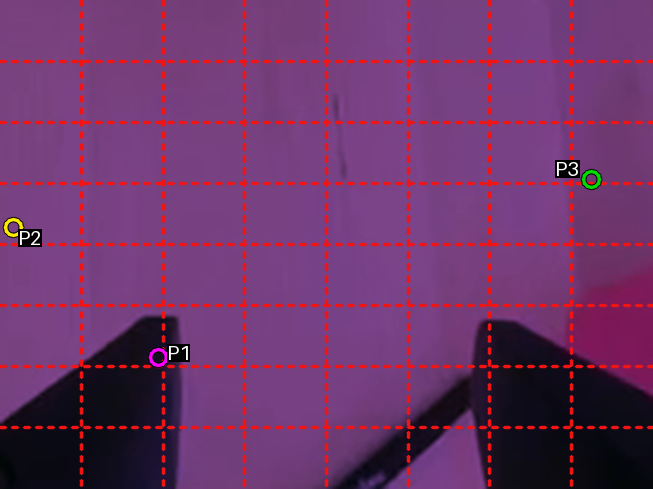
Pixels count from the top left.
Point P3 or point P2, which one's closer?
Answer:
point P2
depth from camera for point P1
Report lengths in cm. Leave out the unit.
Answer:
9.3
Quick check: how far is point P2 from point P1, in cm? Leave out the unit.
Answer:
13.1
